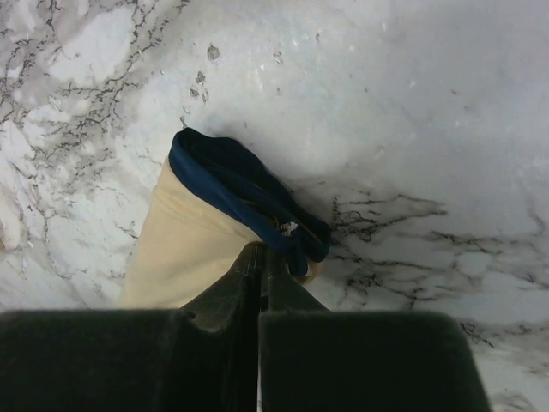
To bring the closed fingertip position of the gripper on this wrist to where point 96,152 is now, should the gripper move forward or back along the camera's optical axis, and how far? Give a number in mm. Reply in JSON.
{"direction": "forward", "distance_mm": 41}

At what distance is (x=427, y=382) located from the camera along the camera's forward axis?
28 mm

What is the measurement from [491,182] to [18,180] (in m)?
0.304

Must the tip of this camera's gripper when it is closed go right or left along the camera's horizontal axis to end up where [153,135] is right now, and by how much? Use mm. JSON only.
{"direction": "left", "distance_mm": 54}

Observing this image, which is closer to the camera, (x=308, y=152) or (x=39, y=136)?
(x=308, y=152)

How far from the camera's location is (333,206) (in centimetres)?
13.0

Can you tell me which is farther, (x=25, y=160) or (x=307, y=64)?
(x=25, y=160)

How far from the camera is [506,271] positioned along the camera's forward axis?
10.8 centimetres

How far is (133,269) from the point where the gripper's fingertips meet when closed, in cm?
10.5

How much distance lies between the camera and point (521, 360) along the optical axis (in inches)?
4.59

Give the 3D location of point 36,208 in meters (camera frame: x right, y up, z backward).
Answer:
(-0.186, 0.000, -0.257)

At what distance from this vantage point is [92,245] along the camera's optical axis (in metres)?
0.237

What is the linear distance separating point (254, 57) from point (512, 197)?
9.6 cm

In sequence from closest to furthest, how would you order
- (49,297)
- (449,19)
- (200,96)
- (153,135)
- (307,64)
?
1. (449,19)
2. (307,64)
3. (200,96)
4. (153,135)
5. (49,297)

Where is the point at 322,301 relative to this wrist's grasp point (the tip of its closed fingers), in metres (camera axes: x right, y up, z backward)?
(0.026, -0.022, -0.002)

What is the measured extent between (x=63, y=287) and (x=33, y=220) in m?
0.065

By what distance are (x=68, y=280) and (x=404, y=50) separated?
301 millimetres

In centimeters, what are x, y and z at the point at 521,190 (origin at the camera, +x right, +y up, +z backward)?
(7.1, 0.5, -9.7)

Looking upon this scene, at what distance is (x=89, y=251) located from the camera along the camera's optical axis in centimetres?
24.1

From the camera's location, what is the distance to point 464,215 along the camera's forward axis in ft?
0.352

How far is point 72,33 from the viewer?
162mm

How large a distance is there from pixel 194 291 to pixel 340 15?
14.6cm

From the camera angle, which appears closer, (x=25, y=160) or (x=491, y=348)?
(x=491, y=348)

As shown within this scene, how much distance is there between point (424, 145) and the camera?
0.105 meters

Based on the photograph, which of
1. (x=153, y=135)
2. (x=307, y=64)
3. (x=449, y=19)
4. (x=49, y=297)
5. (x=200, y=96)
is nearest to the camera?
(x=449, y=19)

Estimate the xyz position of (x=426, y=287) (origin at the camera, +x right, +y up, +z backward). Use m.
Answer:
(0.055, -0.029, -0.123)

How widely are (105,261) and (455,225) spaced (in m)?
0.222
